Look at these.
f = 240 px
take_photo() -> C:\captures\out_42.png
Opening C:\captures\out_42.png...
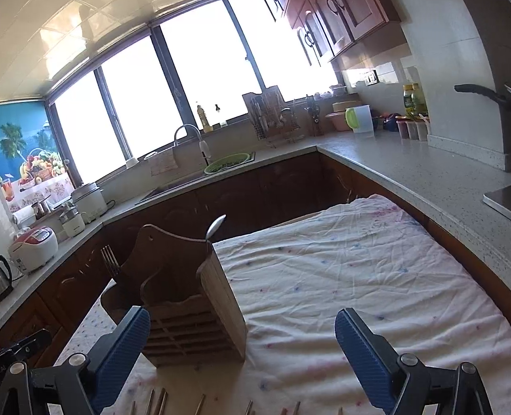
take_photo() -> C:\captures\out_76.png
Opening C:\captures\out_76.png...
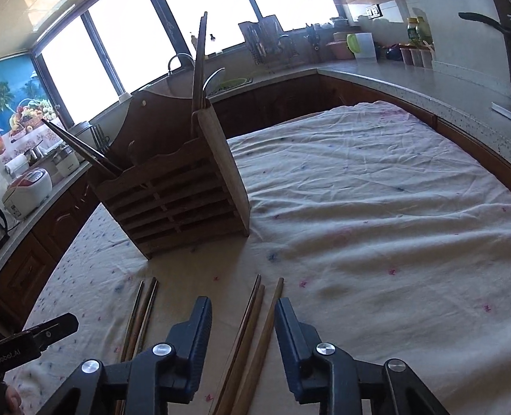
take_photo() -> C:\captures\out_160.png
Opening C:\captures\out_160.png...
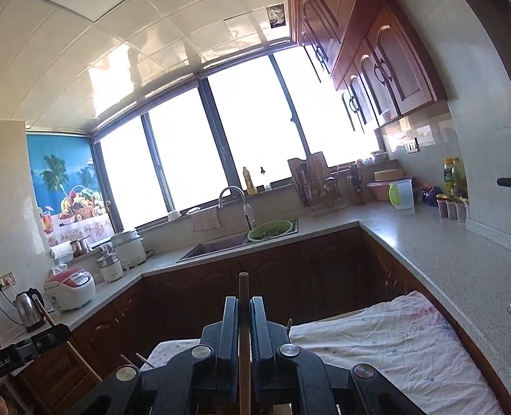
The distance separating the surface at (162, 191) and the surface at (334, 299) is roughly 69 inches.
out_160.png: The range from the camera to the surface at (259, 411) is 9 inches.
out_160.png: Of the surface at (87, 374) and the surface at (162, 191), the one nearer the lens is the surface at (87, 374).
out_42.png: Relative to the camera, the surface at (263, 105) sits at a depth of 60 inches.
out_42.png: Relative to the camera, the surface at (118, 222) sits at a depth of 55 inches.
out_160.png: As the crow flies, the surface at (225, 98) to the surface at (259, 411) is 86 inches.
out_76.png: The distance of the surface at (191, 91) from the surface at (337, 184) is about 66 inches.
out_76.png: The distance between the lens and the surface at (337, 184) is 11 inches.
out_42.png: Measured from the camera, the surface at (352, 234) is 18 inches away.
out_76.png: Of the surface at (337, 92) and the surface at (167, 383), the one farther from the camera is the surface at (337, 92).
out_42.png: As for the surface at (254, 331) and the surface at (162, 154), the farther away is the surface at (162, 154).
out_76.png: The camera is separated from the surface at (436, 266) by 6 inches.
